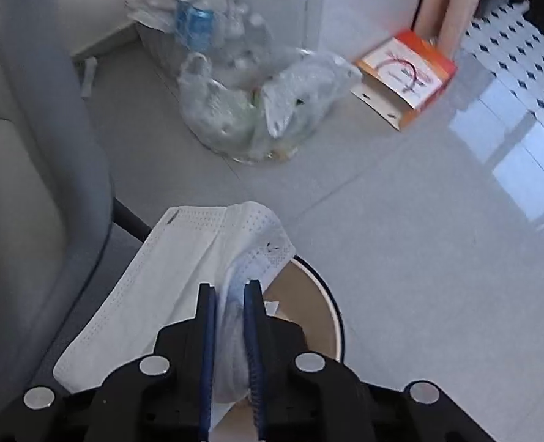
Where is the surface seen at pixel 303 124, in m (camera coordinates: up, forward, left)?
(0.215, 0.826, -0.073)

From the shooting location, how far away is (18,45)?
0.188 meters

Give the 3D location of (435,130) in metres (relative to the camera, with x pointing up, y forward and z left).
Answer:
(0.251, 0.996, -0.482)

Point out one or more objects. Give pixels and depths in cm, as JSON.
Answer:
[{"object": "face mask", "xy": [186, 266], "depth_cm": 15.3}]

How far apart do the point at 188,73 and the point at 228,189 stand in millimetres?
295

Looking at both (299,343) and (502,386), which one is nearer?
(299,343)

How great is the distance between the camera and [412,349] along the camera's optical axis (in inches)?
30.62

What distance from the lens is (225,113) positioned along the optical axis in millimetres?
811

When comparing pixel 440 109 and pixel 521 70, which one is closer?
pixel 440 109

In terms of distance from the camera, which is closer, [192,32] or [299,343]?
[299,343]

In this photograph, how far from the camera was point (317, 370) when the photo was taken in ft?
0.251

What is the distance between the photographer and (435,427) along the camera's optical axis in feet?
0.195

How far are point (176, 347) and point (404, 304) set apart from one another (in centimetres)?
81.7

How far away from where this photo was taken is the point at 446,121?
1.012 metres

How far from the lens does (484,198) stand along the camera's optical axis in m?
0.923

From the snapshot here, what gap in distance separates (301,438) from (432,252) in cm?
88.7

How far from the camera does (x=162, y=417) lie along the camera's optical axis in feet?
0.215

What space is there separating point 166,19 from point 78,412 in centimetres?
89.7
